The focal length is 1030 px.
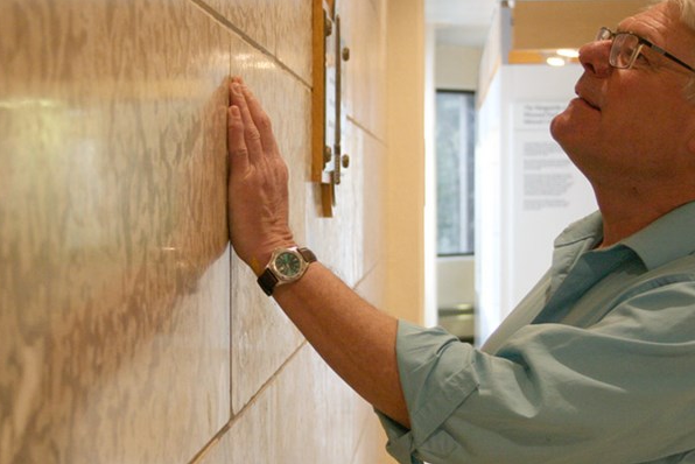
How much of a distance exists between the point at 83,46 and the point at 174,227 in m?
0.35

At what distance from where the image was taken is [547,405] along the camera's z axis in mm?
1454

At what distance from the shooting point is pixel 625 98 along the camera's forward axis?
1.85m

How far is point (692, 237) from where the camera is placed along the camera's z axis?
5.72ft

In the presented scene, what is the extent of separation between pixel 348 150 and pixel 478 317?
10222 mm

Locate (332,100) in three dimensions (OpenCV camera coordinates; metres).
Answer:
(-0.04, -0.32, 2.46)

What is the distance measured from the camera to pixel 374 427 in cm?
456

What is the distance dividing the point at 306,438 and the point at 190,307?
110cm

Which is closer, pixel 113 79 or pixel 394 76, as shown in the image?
pixel 113 79

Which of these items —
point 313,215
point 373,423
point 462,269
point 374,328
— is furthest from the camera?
point 462,269

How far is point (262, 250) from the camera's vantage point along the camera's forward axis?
4.77ft

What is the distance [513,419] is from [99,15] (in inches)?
34.3

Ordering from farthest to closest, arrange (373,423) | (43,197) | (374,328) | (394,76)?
(394,76)
(373,423)
(374,328)
(43,197)

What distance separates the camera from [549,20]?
21.6 ft

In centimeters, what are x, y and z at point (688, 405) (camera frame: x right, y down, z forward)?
(50, 25, 153)

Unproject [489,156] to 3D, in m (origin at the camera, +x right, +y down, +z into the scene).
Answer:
(1.29, -0.69, 9.46)

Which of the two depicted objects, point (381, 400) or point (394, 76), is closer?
point (381, 400)

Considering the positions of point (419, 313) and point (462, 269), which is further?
point (462, 269)

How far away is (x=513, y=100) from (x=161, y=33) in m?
5.85

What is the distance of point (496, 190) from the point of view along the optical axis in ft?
26.9

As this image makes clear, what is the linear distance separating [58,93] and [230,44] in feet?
2.20

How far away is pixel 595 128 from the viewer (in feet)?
6.13

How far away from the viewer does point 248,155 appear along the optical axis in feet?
4.78
